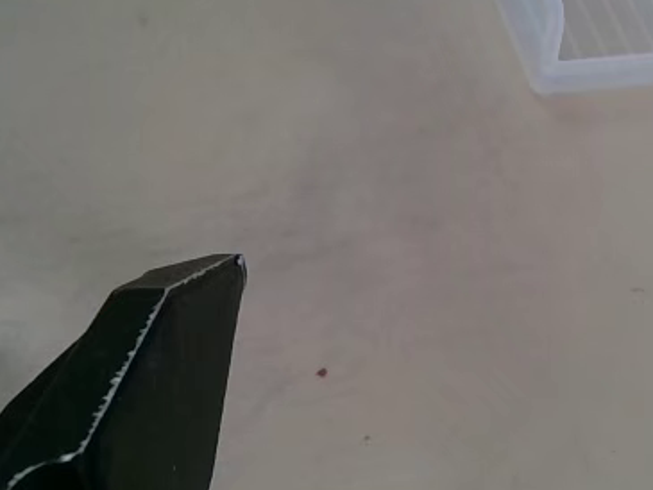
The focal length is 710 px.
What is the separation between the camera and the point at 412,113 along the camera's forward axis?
269mm

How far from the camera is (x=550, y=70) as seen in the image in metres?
0.268

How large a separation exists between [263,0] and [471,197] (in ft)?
0.380

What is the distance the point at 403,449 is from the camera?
212 millimetres

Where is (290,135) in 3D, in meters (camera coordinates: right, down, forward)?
(-0.012, -0.040, 0.258)

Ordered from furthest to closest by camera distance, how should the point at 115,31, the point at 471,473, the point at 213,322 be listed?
the point at 115,31 > the point at 471,473 > the point at 213,322

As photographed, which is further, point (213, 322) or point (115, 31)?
point (115, 31)

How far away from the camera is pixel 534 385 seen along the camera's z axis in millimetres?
224

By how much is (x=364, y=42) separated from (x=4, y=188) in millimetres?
140

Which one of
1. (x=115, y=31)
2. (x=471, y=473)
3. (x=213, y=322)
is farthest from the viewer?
(x=115, y=31)

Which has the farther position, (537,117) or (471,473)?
(537,117)

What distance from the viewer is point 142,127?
251mm

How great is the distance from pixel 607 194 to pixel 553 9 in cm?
7.3

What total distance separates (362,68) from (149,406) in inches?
8.77

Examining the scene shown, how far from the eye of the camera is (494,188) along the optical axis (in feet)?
0.847

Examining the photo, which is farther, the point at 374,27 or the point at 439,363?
the point at 374,27

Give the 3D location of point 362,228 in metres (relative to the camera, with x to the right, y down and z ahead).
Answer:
(0.013, -0.006, 0.244)

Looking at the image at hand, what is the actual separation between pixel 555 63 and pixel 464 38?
4.3 centimetres

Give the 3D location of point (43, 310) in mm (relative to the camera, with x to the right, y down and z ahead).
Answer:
(-83, 19, 221)

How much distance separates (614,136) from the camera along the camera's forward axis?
27.6 centimetres

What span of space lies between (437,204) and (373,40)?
0.078 m

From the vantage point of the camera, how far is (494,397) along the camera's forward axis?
0.221 m

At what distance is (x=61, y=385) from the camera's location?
68mm
